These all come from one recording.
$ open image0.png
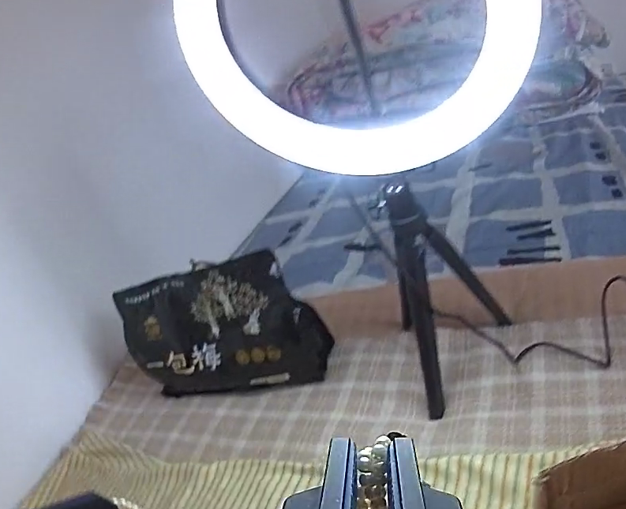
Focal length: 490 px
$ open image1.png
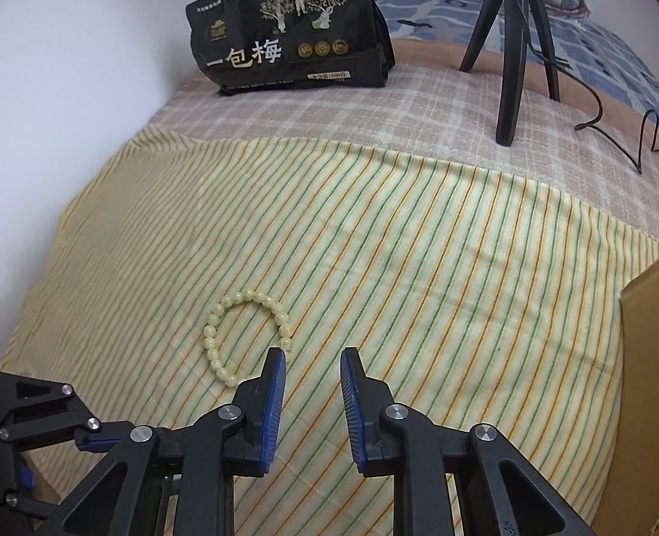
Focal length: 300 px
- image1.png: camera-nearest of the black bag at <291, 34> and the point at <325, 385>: point at <325, 385>
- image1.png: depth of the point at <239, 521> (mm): 113
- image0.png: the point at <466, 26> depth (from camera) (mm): 902
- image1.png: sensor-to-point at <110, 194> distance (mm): 284
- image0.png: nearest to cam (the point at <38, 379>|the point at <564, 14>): point at <38, 379>
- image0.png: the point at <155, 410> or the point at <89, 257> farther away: point at <89, 257>
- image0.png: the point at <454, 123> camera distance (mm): 317
